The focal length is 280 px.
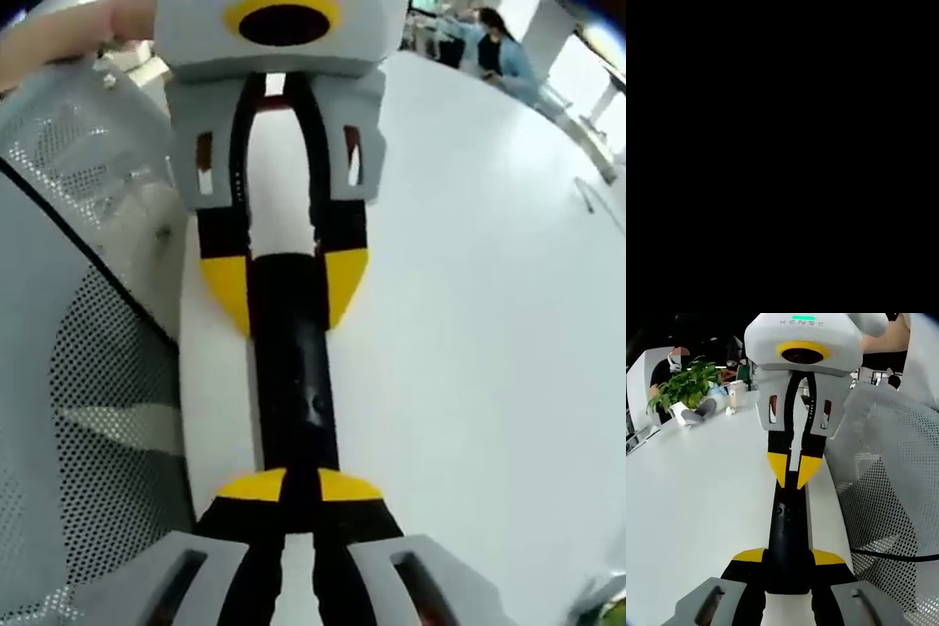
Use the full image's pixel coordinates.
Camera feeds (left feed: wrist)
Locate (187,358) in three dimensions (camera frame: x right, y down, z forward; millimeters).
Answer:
(-70, 24, 140)

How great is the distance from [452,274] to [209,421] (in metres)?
0.18

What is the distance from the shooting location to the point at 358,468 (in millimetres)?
129

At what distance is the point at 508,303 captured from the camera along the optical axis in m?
0.17

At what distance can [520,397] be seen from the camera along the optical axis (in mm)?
150

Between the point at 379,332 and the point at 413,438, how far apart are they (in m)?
0.07

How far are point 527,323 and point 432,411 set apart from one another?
11.7 centimetres

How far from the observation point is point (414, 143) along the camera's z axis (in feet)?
0.74

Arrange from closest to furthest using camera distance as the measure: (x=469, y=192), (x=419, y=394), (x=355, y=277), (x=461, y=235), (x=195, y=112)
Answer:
(x=195, y=112) < (x=355, y=277) < (x=419, y=394) < (x=461, y=235) < (x=469, y=192)

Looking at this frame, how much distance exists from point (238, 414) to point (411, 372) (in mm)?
99

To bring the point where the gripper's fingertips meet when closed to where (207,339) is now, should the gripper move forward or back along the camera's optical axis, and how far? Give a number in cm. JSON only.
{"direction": "forward", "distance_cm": 2.2}

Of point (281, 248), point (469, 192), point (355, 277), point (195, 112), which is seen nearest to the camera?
point (195, 112)

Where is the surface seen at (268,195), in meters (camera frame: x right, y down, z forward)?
(-0.031, -0.084, 0.181)

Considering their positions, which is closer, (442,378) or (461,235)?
(442,378)

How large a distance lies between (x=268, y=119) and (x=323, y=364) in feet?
0.77

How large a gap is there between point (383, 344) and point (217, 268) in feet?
0.32

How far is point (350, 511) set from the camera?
6.4 cm

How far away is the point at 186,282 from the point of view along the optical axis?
0.15 meters

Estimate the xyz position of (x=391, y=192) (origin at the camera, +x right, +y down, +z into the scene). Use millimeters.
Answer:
(62, -95, 195)

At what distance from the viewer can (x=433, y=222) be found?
0.19 metres

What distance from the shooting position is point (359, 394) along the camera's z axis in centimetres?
14.3

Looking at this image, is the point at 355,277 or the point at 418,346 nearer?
the point at 355,277

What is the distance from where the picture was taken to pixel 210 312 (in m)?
0.15

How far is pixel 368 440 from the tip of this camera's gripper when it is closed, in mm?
29

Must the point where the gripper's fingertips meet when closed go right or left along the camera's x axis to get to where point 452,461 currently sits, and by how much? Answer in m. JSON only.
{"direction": "right", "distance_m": 0.081}

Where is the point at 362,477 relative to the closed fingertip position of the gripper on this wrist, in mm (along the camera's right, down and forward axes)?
(23, 22, 4)

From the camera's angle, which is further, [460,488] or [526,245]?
[526,245]
